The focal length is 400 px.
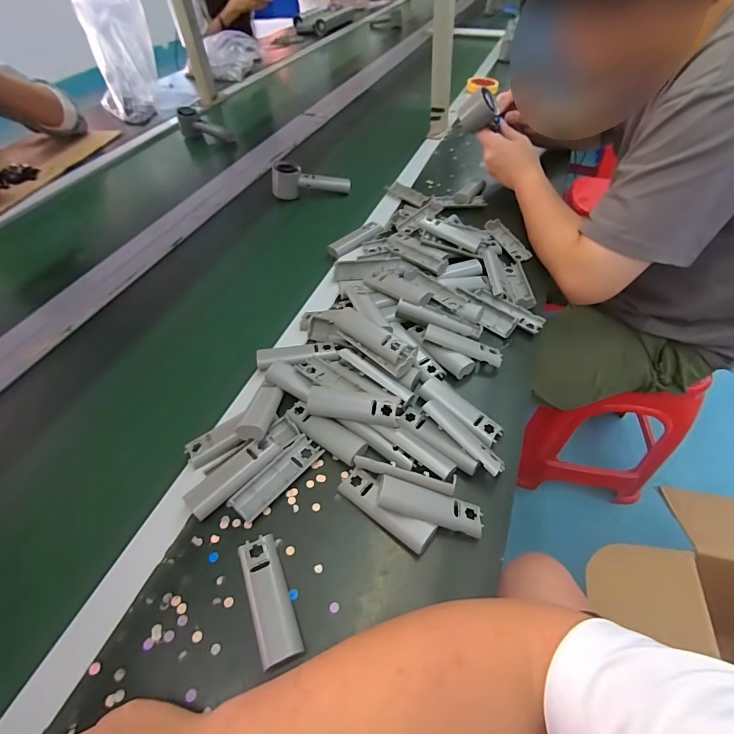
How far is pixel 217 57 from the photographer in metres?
1.49

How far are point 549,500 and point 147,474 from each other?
3.985 feet

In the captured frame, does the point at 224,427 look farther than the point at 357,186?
No

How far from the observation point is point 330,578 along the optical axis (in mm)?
368

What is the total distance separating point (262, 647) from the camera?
0.32 meters

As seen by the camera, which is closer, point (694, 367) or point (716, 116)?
point (716, 116)

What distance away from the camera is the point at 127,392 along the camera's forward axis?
1.712 ft

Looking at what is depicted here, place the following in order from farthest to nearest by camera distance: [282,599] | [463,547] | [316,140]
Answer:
[316,140], [463,547], [282,599]

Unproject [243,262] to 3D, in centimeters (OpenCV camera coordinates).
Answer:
(-22.1, -18.8, 71.4)

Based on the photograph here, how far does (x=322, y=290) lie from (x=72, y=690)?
518 mm

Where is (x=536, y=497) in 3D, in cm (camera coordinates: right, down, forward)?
(55.2, 42.5, 130.1)

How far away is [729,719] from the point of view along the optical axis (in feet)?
0.64

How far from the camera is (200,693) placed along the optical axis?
31.6 cm

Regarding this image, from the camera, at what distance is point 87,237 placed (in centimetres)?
133.3

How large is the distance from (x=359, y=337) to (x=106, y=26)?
1452 millimetres

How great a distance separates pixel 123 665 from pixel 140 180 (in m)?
1.59

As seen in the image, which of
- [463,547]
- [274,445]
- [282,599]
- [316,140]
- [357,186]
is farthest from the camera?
[316,140]

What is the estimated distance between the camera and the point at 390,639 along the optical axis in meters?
0.28

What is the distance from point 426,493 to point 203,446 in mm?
249

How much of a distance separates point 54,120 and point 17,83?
9.7cm

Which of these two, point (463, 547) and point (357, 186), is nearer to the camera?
point (463, 547)

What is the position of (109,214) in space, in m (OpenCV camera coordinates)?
(-0.905, -0.533, 1.398)

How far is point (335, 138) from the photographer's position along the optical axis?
3.714ft
